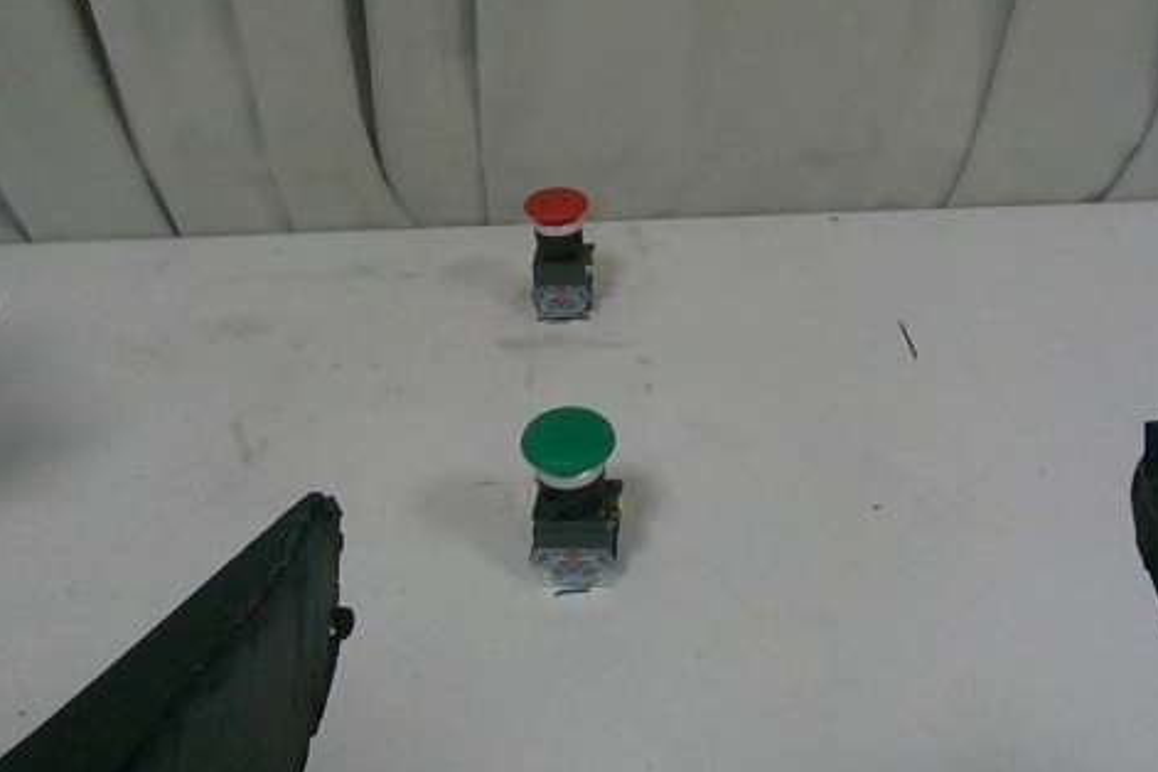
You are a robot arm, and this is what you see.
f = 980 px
Query: Express, in the camera's frame, the shift needed to bring the green button near column 569, row 438 to the location of the red button near column 554, row 205: left/right, up/down, forward/back. [mm]
Result: Left 19 millimeters, then up 109 millimeters, then forward 176 millimeters
Query: Is the green button near column 569, row 438 too wide for a 20 millimeters grip? (yes/no)
Result: Yes
